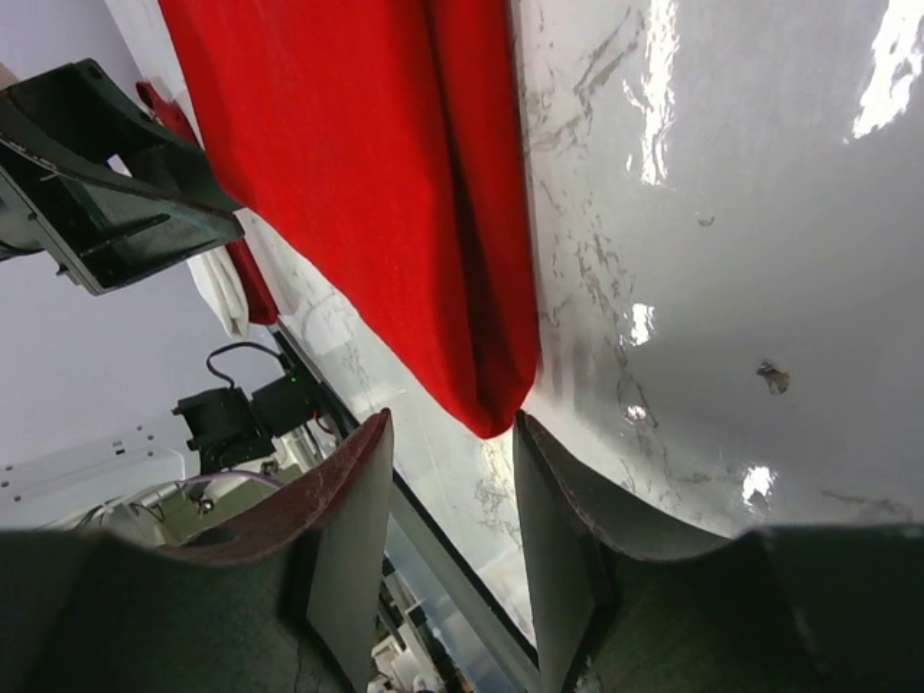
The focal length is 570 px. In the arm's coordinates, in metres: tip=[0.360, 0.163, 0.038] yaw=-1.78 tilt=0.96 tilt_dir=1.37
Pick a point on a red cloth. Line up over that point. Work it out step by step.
Red cloth: at (357, 119)
Going straight down, the gripper lands at: (490, 403)
Error right in the image ≈ -0.055 m
Error up in the image ≈ 0.058 m
Image right, in the arm's axes = (cos(yaw), sin(yaw)) = (cos(-1.78), sin(-1.78)) = (-0.208, -0.978)
Image up, in the arm's axes = (-sin(yaw), cos(yaw)) = (0.978, -0.208)
Move = error right · image right + error up · image up = -0.055 · (-0.208, -0.978) + 0.058 · (0.978, -0.208) = (0.068, 0.042) m
Target = tip + move = (0.360, 0.163) + (0.068, 0.042) = (0.428, 0.205) m
Length of the move = √(0.068² + 0.042²) = 0.080 m
Already lined up (within 0.02 m)? 0.080 ≥ 0.02, so no
